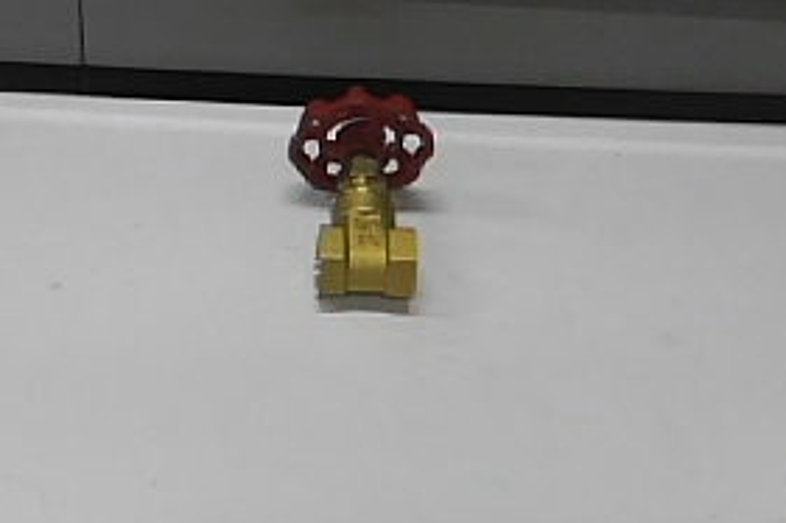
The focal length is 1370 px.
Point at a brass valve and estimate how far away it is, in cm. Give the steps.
Position in the image: (365, 144)
Edges: (354, 296), (363, 89)
Span in the image = sqrt((363 - 354)^2 + (296 - 89)^2) = 207 px
True span: about 7.3 cm
Distance from the camera = focal length * true span / span in the image = 1370 * 7.3 / 207 = 48.3 cm
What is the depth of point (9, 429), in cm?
42.5
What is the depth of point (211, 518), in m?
0.408
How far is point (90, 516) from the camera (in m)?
0.404
